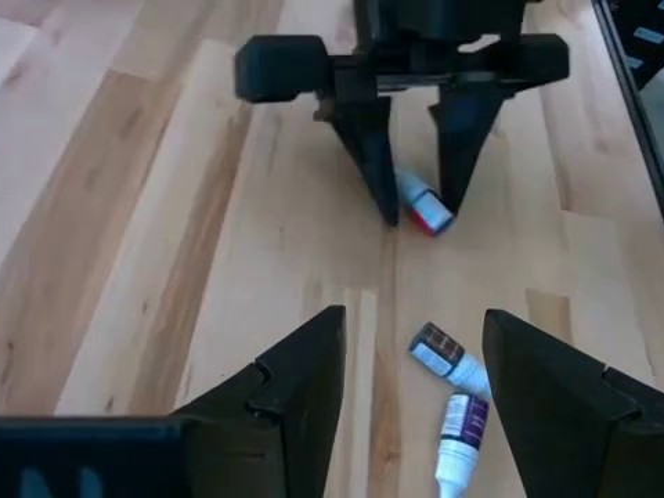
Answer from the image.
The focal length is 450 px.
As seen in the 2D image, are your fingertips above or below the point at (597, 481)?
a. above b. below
a
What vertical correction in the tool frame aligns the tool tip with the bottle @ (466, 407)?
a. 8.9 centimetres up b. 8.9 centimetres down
b
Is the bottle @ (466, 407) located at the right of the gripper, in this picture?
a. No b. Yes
b
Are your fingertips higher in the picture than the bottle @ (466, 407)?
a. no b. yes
b
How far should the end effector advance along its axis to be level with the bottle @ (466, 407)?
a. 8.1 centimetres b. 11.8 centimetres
a
